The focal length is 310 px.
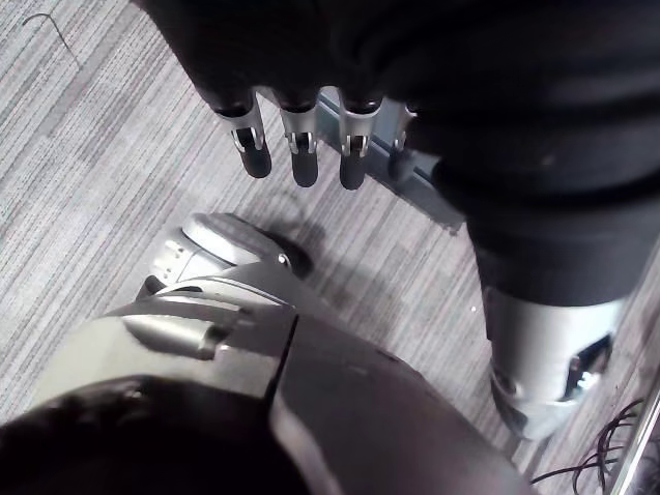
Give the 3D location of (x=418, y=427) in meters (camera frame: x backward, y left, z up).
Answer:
(-0.107, -0.031, -0.063)

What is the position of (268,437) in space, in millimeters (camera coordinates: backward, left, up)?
(-93, 18, -57)

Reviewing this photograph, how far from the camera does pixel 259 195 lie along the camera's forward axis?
0.563 meters

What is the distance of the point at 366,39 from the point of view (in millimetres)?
65

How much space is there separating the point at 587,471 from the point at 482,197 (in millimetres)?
1007

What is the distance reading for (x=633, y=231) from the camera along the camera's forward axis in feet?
0.184

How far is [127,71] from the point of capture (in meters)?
0.530

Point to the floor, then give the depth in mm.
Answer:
[91, 155], 521 mm

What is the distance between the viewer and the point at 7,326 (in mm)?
497

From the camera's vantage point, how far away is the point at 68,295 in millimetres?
514

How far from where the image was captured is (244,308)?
16.1cm

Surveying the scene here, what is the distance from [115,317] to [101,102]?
1.752 feet

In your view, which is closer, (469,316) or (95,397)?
(95,397)

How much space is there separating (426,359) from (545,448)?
0.368 metres

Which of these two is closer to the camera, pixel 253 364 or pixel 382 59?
pixel 382 59

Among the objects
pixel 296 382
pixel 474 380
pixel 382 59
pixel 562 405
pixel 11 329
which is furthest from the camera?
pixel 474 380

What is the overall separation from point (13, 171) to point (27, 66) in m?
0.167

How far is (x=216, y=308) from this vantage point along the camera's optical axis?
0.159m
